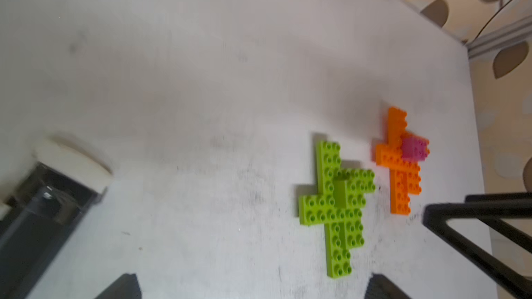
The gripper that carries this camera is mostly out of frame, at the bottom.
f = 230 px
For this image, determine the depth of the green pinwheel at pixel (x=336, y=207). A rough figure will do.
Looks like 11 inches.
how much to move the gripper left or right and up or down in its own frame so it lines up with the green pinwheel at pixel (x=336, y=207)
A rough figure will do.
It's 4 inches right and 4 inches down.
